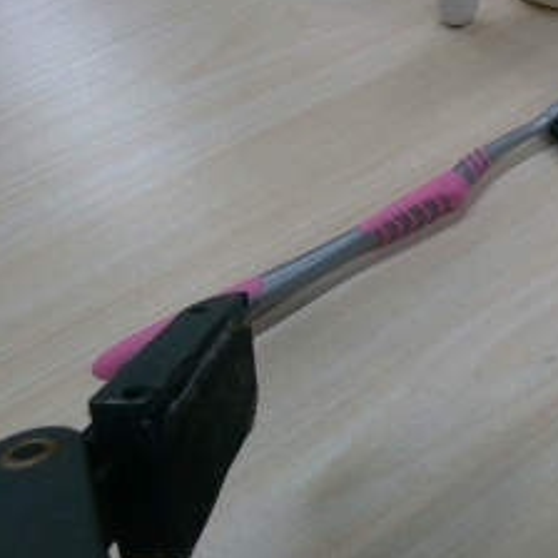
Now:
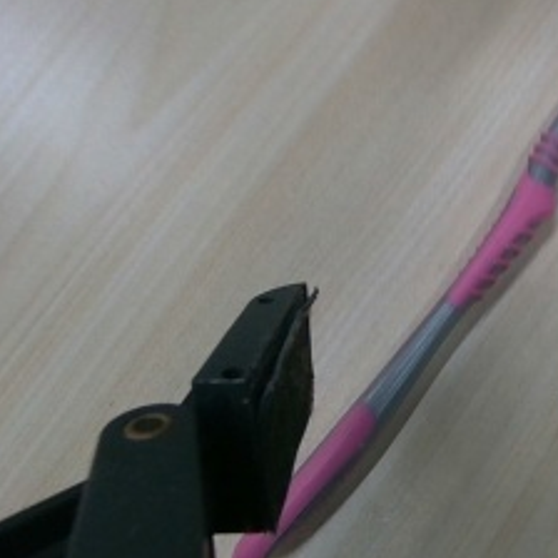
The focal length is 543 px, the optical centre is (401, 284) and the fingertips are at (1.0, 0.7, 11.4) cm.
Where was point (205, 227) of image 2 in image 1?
[199, 152]
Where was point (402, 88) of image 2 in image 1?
[389, 108]
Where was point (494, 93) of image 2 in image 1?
[453, 124]
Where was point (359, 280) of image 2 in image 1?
[300, 213]
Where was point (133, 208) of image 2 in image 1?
[152, 127]
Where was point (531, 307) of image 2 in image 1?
[422, 265]
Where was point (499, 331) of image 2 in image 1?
[390, 273]
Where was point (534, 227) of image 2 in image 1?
[445, 205]
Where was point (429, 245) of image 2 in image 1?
[362, 201]
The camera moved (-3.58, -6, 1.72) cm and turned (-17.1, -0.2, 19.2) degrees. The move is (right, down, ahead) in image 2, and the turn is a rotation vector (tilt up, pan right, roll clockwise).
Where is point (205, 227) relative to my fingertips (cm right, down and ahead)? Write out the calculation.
In image 1: (199, 152)
Lens distortion: small
Without the rotation = (199, 152) rotated by (17.1, 0.2, -19.2) degrees = (116, 52)
Disparity in y = 52 − 227 = -175 px
Pixels from centre = 52 − 284 = -232 px
Depth = (focal length × move down − pixels from centre × move ahead) / disparity = (543 × (-6) − (-232) × 1.72) / (-175) = (-3258 − (-399.04)) / (-175) = -2858.96 / (-175) = 16.3 cm
Right of the camera = (x − centre x) × depth / focal length = (205 − 401) × 16.3 / 543 = -5.9 cm
Down from the camera = (y − centre y) × depth / focal length = (227 − 284) × 16.3 / 543 = -1.7 cm
Offset = (right, down, depth) − fingertips = (-5.9, -1.7, 16.3) − (1.0, 0.7, 11.4) = (-6.9, -2.4, 4.9) cm
Between the fingers? no
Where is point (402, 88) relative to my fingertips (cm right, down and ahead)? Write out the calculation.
In image 1: (389, 108)
Lens distortion: small
Without the rotation = (389, 108) rotated by (17.1, 0.2, -19.2) degrees = (293, -77)
Disparity in y = -77 − 88 = -165 px
Pixels from centre = -77 − 284 = -361 px
Depth = (focal length × move down − pixels from centre × move ahead) / disparity = (543 × (-6) − (-361) × 1.72) / (-165) = (-3258 − (-620.92)) / (-165) = -2637.08 / (-165) = 16.0 cm
Right of the camera = (x − centre x) × depth / focal length = (402 − 401) × 16.0 / 543 = 0.0 cm
Down from the camera = (y − centre y) × depth / focal length = (88 − 284) × 16.0 / 543 = -5.8 cm
Offset = (right, down, depth) − fingertips = (0.0, -5.8, 16.0) − (1.0, 0.7, 11.4) = (-1.0, -6.5, 4.6) cm
Between the fingers? no
